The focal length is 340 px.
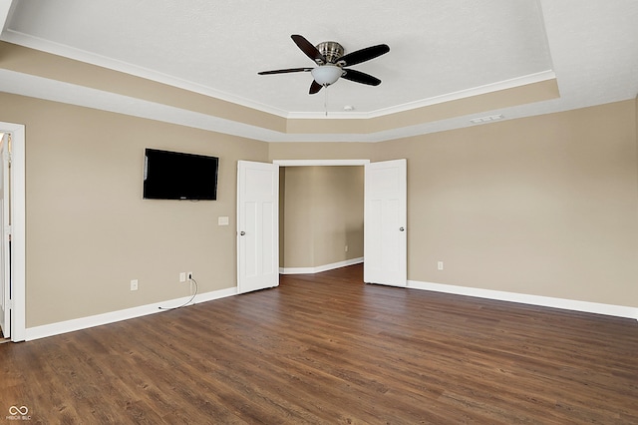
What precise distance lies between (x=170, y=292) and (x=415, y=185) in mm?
4044

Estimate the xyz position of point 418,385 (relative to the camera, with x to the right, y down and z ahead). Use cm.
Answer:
(73, 127, 250)

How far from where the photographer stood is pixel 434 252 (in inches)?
214

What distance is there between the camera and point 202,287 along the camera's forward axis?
16.1 feet

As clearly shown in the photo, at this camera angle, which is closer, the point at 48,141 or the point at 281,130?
the point at 48,141

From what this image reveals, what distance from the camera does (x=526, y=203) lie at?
4.62 meters

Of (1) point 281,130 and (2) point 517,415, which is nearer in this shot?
(2) point 517,415

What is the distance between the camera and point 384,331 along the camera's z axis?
362cm

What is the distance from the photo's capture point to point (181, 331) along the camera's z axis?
3639mm

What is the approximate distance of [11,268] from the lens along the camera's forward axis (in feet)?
11.1

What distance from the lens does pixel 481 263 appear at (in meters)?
4.98

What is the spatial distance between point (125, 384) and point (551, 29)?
13.3 ft

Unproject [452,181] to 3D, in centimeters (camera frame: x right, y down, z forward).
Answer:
(206, -49, 529)

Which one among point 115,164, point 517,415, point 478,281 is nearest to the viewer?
point 517,415

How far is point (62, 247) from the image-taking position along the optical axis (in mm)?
3619

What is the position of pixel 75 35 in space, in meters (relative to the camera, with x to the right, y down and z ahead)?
(-2.10, -1.53, 2.94)

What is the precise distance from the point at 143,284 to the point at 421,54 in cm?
412

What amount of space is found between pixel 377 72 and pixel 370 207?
274 centimetres

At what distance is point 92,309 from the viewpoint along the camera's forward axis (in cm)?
381

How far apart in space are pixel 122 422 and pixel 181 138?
138 inches

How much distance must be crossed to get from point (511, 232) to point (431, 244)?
1.17m

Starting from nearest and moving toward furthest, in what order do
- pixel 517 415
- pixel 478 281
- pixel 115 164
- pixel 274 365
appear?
pixel 517 415 → pixel 274 365 → pixel 115 164 → pixel 478 281

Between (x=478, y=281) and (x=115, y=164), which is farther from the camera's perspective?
(x=478, y=281)
